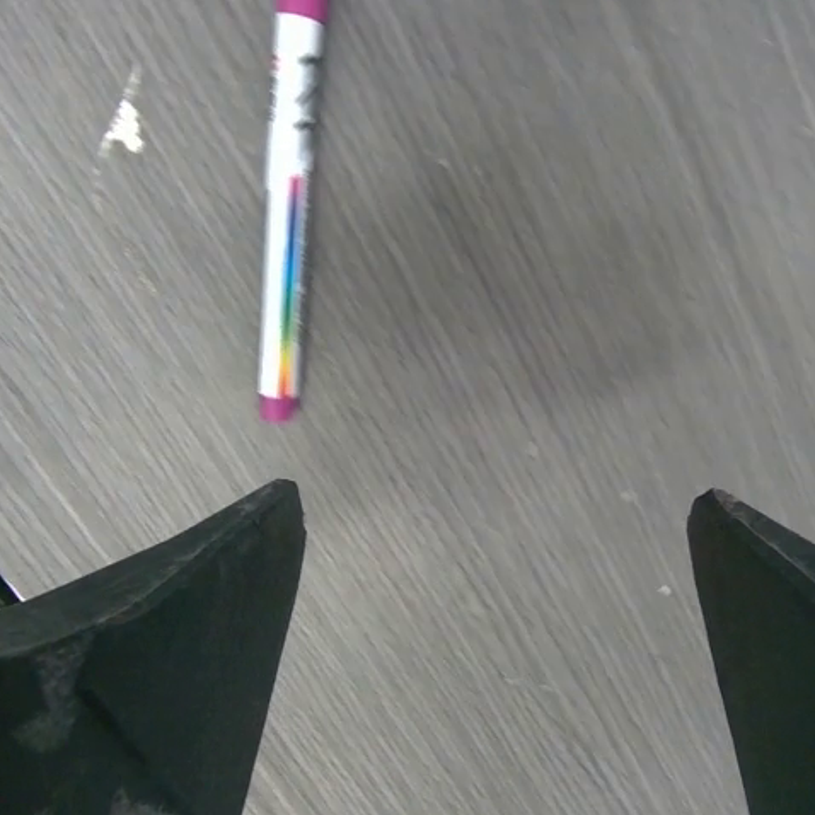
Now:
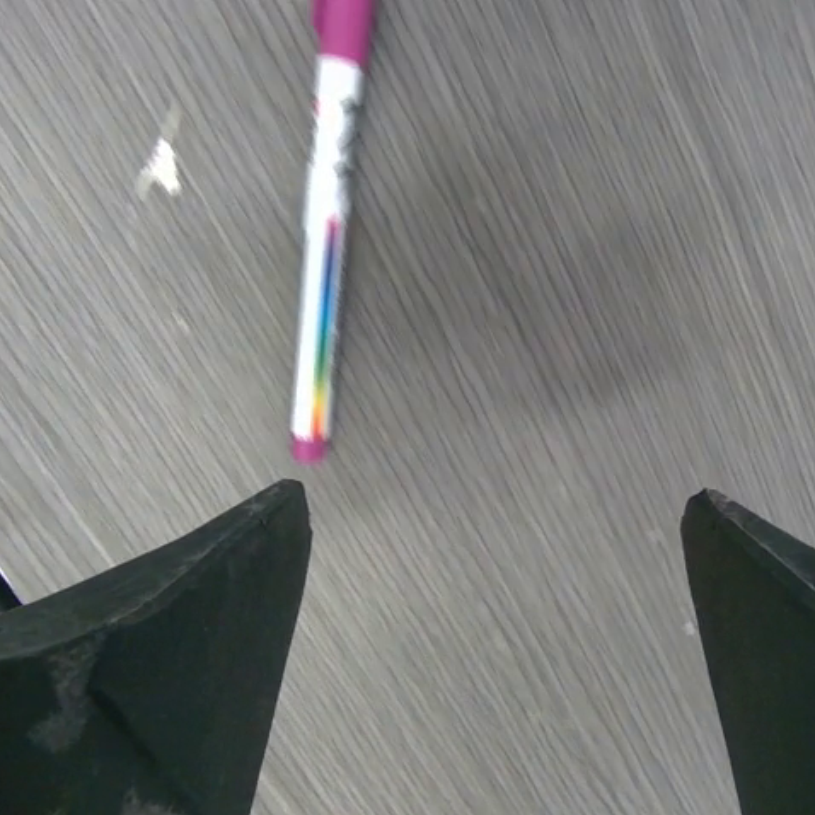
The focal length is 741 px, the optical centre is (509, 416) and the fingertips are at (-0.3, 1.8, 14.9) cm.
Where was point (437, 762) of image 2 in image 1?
[415, 729]
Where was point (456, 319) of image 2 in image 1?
[423, 280]
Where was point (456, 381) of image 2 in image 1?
[424, 340]
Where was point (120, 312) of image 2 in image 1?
[86, 275]
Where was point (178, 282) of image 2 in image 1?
[143, 243]
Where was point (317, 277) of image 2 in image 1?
[281, 233]
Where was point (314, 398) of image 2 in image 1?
[281, 355]
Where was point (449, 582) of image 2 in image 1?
[422, 545]
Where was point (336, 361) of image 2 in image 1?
[303, 319]
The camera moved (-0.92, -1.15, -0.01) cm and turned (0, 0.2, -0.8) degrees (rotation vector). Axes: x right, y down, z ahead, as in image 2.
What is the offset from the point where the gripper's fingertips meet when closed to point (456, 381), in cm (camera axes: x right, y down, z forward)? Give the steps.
Same point in image 1: (424, 340)
Lens distortion: small
With the camera's turn undone = (424, 340) rotated by (0, -0.2, 0.8) degrees = (422, 339)
Disparity in y = 339 - 381 = -42 px
Pixels from centre = 339 - 416 = -77 px
Depth = (focal length × move down - pixels from centre × move ahead) / disparity = (741 × (-1.15) - (-77) × (-0.01)) / (-42) = (-852.15 - 0.77) / (-42) = -852.92 / (-42) = 20.3 cm
Right of the camera = (x - centre x) × depth / focal length = (456 - 509) × 20.3 / 741 = -1.5 cm
Down from the camera = (y - centre y) × depth / focal length = (381 - 416) × 20.3 / 741 = -1.0 cm
Offset = (right, down, depth) - fingertips = (-1.5, -1.0, 20.3) - (-0.3, 1.8, 14.9) = (-1.2, -2.8, 5.4) cm
Between the fingers? no
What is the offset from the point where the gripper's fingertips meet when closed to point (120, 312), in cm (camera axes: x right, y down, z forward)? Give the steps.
Same point in image 1: (86, 275)
Lens distortion: small
With the camera's turn undone = (86, 275) rotated by (0, -0.2, 0.8) degrees = (85, 269)
Disparity in y = 269 - 312 = -43 px
Pixels from centre = 269 - 416 = -147 px
Depth = (focal length × move down - pixels from centre × move ahead) / disparity = (741 × (-1.15) - (-147) × (-0.01)) / (-43) = (-852.15 - 1.47) / (-43) = -853.62 / (-43) = 19.9 cm
Right of the camera = (x - centre x) × depth / focal length = (120 - 509) × 19.9 / 741 = -10.4 cm
Down from the camera = (y - centre y) × depth / focal length = (312 - 416) × 19.9 / 741 = -2.8 cm
Offset = (right, down, depth) - fingertips = (-10.4, -2.8, 19.9) - (-0.3, 1.8, 14.9) = (-10.1, -4.6, 5.0) cm
Between the fingers? no
